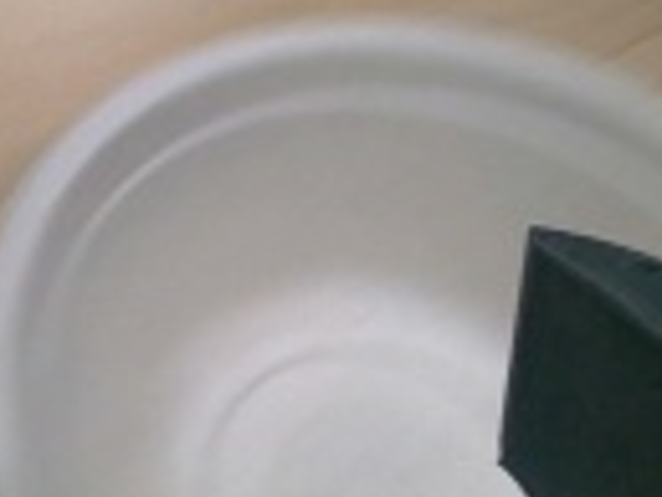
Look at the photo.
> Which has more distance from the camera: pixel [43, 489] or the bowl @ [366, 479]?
bowl @ [366, 479]
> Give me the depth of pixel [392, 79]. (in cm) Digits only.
19.5
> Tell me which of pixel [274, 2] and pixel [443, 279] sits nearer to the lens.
pixel [443, 279]
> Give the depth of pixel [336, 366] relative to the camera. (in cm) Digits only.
20.4
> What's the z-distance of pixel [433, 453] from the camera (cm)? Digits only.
20.0
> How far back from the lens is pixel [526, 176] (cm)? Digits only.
20.3
